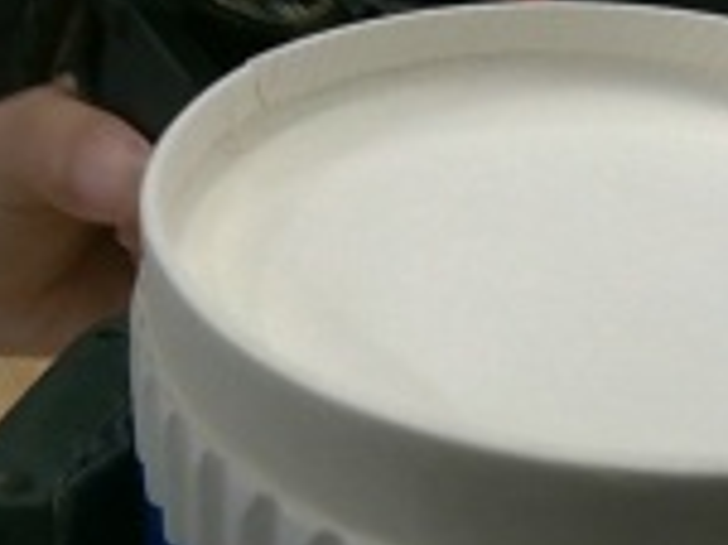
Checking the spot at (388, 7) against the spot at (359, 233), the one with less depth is the spot at (359, 233).
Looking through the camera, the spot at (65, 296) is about 10 inches away.
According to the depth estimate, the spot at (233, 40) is 8 inches from the camera.
